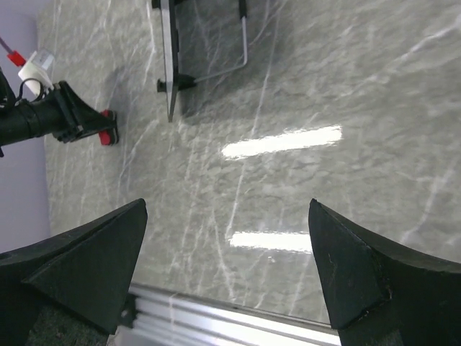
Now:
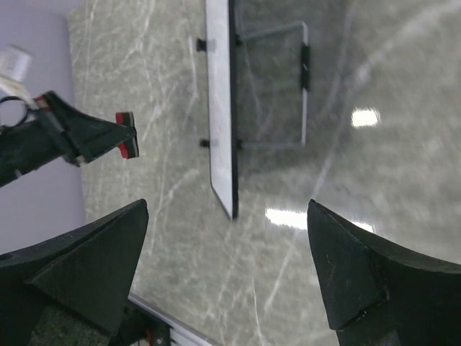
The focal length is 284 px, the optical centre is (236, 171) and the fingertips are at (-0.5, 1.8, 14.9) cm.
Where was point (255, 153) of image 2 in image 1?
[207, 87]
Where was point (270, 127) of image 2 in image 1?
[218, 58]
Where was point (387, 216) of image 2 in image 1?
[320, 103]
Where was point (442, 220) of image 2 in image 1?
[362, 91]
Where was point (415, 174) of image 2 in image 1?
[337, 61]
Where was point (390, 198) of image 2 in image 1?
[320, 88]
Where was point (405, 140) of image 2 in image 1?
[326, 35]
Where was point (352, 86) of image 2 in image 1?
[281, 4]
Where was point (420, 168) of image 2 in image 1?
[340, 56]
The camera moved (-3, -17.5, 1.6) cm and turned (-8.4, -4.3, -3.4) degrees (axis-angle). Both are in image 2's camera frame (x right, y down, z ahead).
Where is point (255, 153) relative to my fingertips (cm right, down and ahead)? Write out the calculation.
Same point in image 1: (207, 87)
Lens distortion: small
With the camera's turn undone = (207, 87) rotated by (8.4, 4.3, 3.4) degrees = (234, 39)
Parallax in y = 39 − 153 = -114 px
Pixels from centre = 39 − 171 = -132 px
Depth = (focal length × move down − pixels from centre × move ahead) ÷ parallax = (284 × (-17.5) − (-132) × 1.6) ÷ (-114) = (-4970 − (-211.2)) ÷ (-114) = -4758.8 ÷ (-114) = 41.7 cm
Right of the camera = (x − centre x) × depth ÷ focal length = (255 − 236) × 41.7 ÷ 284 = 2.8 cm
Down from the camera = (y − centre y) × depth ÷ focal length = (153 − 171) × 41.7 ÷ 284 = -2.6 cm
Offset = (right, down, depth) − fingertips = (2.8, -2.6, 41.7) − (-0.5, 1.8, 14.9) = (3.3, -4.4, 26.8) cm
Between the fingers? no
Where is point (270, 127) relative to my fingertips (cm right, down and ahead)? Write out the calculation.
Same point in image 1: (218, 58)
Lens distortion: small
With the camera's turn undone = (218, 58) rotated by (8.4, 4.3, 3.4) degrees = (247, 6)
Parallax in y = 6 − 127 = -121 px
Pixels from centre = 6 − 171 = -165 px
Depth = (focal length × move down − pixels from centre × move ahead) ÷ parallax = (284 × (-17.5) − (-165) × 1.6) ÷ (-121) = (-4970 − (-264)) ÷ (-121) = -4706 ÷ (-121) = 38.9 cm
Right of the camera = (x − centre x) × depth ÷ focal length = (270 − 236) × 38.9 ÷ 284 = 4.7 cm
Down from the camera = (y − centre y) × depth ÷ focal length = (127 − 171) × 38.9 ÷ 284 = -6.0 cm
Offset = (right, down, depth) − fingertips = (4.7, -6.0, 38.9) − (-0.5, 1.8, 14.9) = (5.2, -7.8, 24.0) cm
Between the fingers? no
